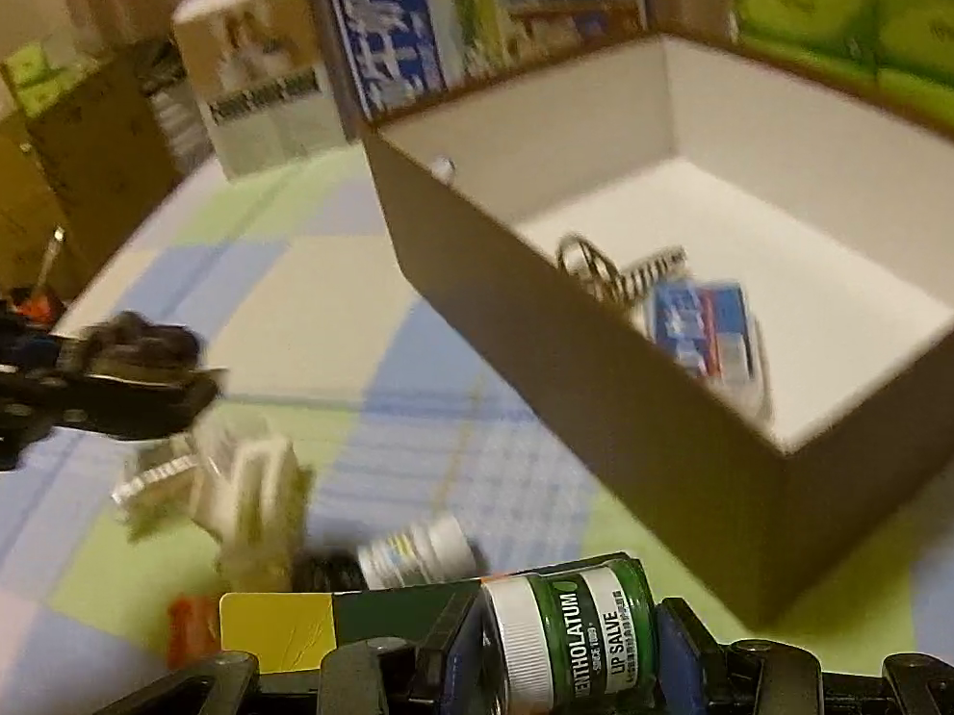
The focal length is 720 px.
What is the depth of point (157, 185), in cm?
130.5
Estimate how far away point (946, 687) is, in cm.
7.8
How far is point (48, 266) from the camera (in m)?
1.013
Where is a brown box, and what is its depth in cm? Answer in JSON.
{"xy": [904, 264], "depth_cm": 41.0}
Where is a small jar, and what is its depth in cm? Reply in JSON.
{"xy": [572, 633], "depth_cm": 13.3}
